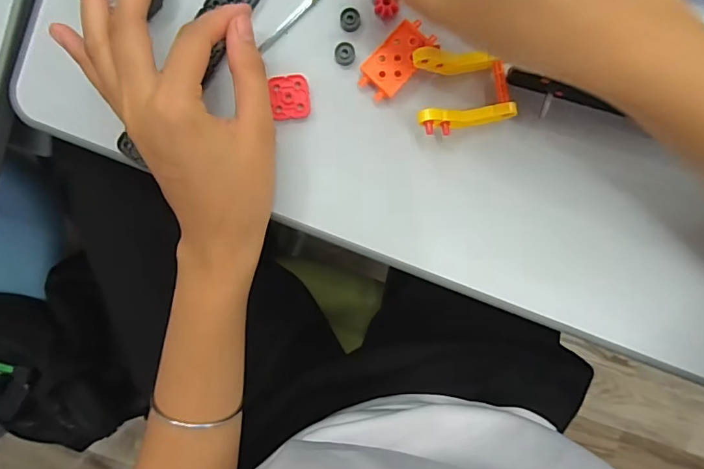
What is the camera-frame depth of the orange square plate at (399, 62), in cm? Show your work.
Edge pixels: (420, 21), (360, 86)
Actual size parallel to the image plane: about 5.2 cm
Size in pixels = sqrt((420 - 360)^2 + (86 - 21)^2) = 88 px
Focal length: about 480 px
Distance from the camera = focal length * actual size / size in pixels = 480 * 5.2 / 88 = 28.4 cm
